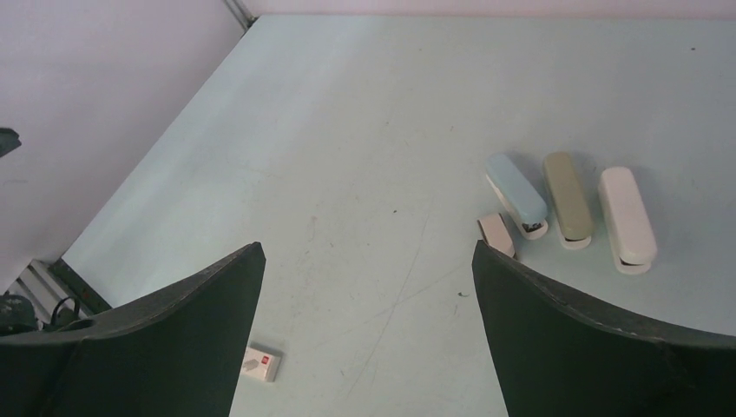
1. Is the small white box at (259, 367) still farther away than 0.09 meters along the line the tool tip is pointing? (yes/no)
no
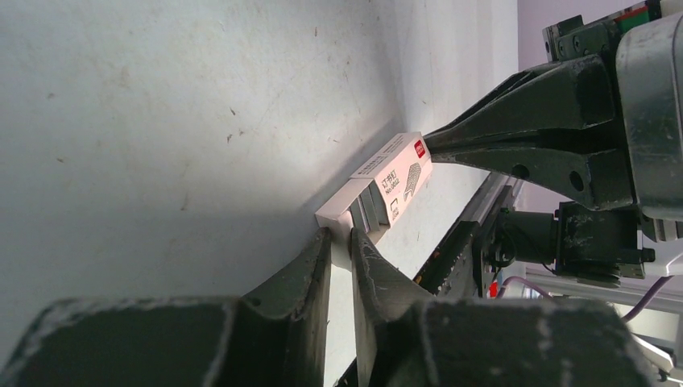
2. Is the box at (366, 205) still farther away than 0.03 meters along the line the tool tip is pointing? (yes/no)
no
